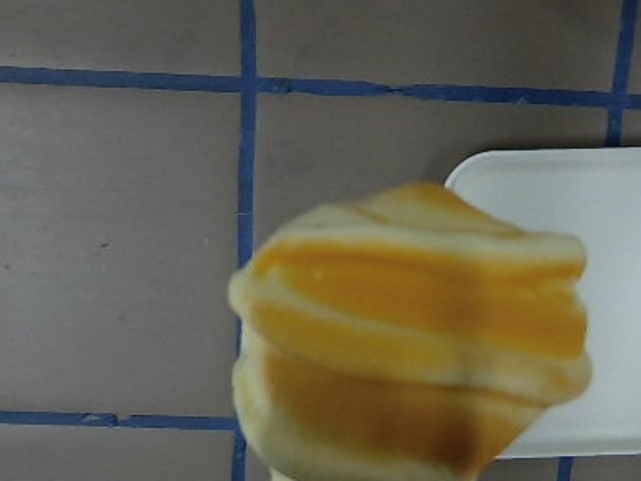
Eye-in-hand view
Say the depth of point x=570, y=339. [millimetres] 139
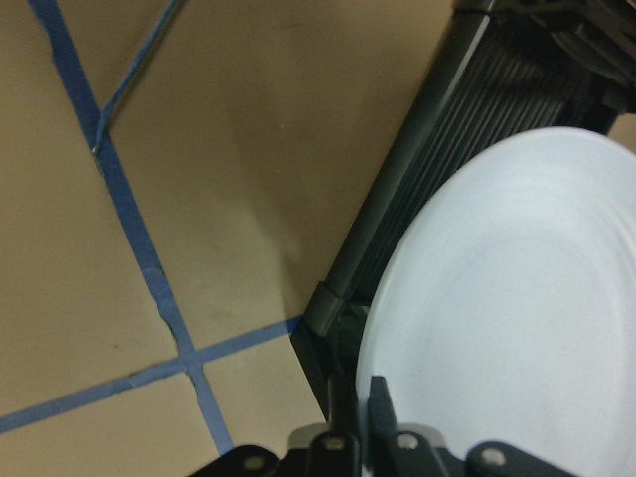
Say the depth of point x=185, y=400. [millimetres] 257
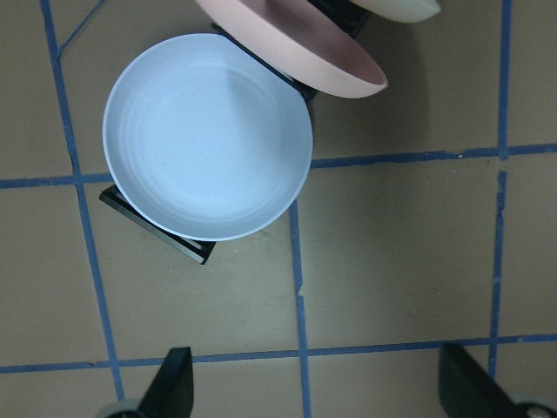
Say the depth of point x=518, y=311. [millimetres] 503
